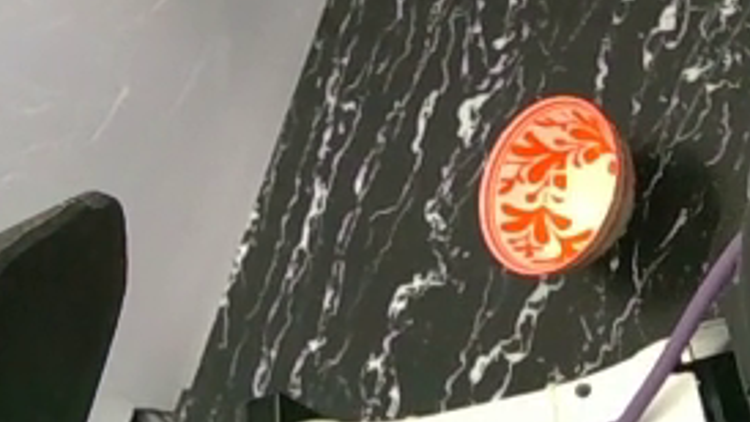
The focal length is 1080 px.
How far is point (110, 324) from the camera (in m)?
0.143
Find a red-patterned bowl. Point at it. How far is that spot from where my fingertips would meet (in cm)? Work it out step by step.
Where the fingertips would meet: pixel (433, 208), depth ≈ 14.9 cm
Red-patterned bowl: pixel (559, 179), depth ≈ 71.4 cm
Forward = object depth - fingertip depth = 71.4 - 14.9 = 56.5 cm
Right of the fingertips ≈ 5.3 cm
Down from the fingertips ≈ 4.4 cm
Straight-line distance = √(forward² + right² + down²) = √(56.5² + 5.3² + 4.4²) = 56.9 cm
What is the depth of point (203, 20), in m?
0.997
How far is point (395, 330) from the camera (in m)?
0.814
